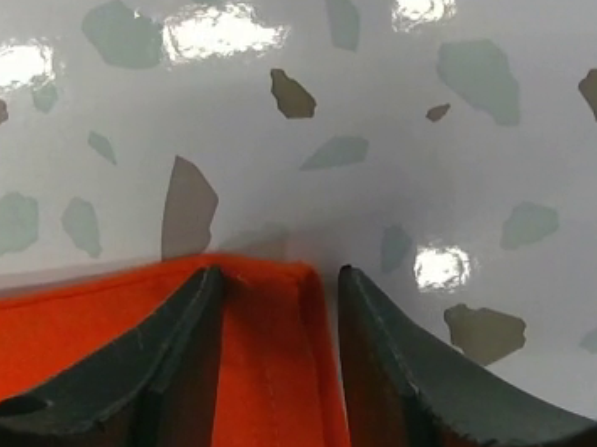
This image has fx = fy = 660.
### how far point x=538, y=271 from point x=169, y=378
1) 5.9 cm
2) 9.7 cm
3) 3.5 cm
2

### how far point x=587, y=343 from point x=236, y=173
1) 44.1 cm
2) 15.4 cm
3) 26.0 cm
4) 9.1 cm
4

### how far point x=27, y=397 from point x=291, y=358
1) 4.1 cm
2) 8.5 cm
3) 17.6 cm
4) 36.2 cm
2

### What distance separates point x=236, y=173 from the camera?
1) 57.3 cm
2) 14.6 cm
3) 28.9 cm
2

